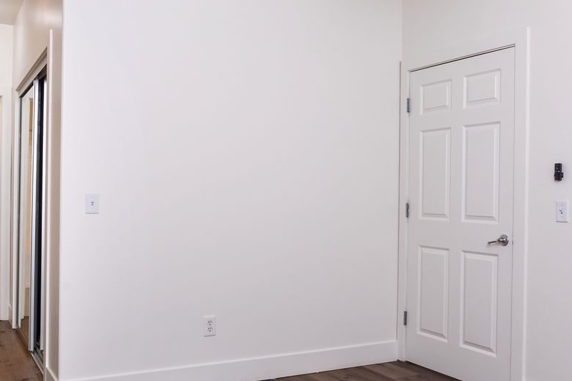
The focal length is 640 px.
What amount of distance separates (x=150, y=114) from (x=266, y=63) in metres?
0.83

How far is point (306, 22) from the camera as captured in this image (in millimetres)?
4171

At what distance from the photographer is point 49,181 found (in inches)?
146

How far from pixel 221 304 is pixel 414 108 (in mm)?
1850

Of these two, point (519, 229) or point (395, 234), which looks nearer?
point (519, 229)

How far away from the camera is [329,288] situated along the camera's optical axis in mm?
4224

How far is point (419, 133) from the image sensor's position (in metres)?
4.34

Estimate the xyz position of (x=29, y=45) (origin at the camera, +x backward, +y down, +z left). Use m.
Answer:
(-4.63, -1.05, 1.87)

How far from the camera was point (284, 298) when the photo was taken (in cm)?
405

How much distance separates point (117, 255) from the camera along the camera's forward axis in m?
3.55

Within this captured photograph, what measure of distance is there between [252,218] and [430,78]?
1.50 m

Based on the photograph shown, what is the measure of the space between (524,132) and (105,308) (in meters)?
2.50

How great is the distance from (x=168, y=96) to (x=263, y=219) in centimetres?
95

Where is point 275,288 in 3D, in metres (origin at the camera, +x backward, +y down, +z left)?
(-4.03, 0.62, 0.07)

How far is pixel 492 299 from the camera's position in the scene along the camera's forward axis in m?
3.76

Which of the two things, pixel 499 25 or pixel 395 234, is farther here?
pixel 395 234

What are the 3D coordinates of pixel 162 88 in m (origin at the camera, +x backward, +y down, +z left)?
(-3.70, -0.59, 0.72)

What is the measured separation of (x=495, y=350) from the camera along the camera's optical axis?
3.73 meters

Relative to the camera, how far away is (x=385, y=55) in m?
4.46

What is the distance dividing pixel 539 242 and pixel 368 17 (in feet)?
6.24

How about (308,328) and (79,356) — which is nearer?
(79,356)
